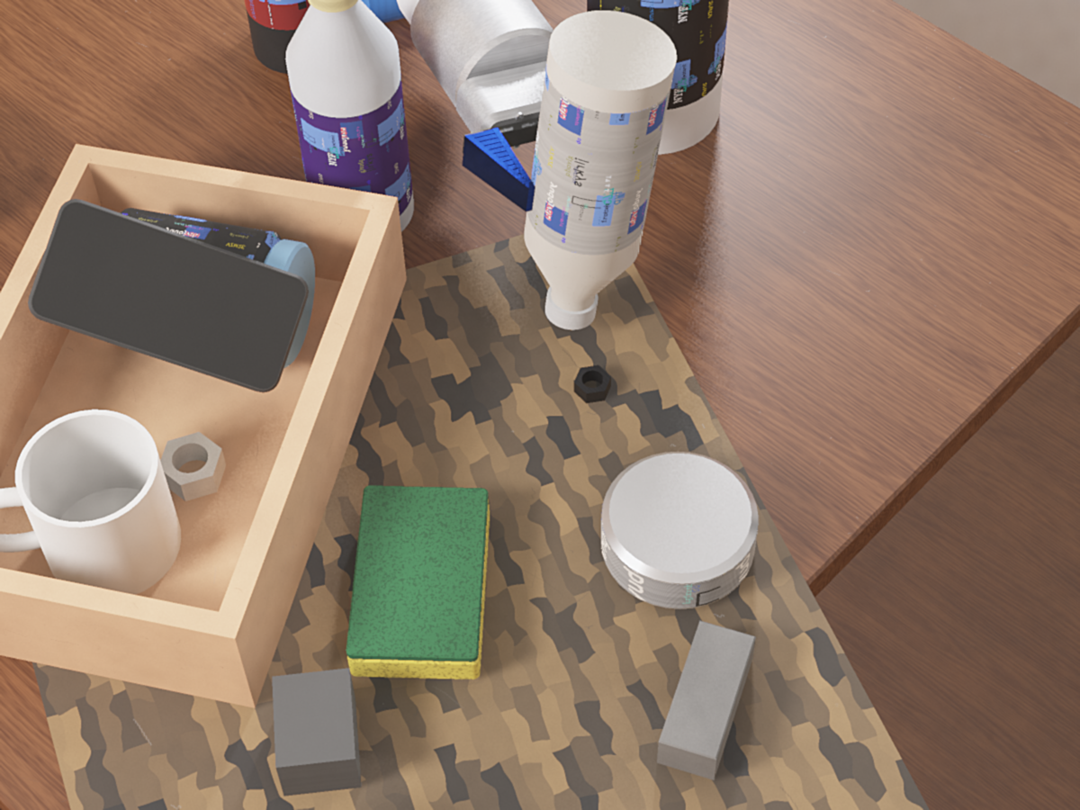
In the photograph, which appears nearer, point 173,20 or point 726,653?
point 726,653

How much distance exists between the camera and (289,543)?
1.042m

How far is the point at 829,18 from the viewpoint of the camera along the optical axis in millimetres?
1334

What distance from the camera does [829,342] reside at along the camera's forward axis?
117.1cm

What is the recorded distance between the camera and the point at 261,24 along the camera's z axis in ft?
4.205

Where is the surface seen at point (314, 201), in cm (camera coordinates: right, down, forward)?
(-13.2, -11.9, 114.3)

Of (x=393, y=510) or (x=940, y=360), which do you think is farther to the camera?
(x=940, y=360)

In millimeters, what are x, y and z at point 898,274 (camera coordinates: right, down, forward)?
(220, -80, 1201)

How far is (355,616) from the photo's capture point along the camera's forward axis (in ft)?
3.395

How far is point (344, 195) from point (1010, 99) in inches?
17.87

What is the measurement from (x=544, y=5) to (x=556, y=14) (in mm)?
12

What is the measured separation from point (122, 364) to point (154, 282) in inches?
4.15

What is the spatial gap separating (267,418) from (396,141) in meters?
0.183

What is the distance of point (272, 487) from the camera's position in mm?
1025

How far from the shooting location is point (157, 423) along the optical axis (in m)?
1.139

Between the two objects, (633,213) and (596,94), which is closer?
(596,94)

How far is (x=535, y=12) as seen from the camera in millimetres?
1144

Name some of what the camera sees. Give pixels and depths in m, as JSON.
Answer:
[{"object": "block", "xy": [316, 732], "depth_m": 0.987}, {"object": "bottle", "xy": [596, 155], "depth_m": 1.029}]
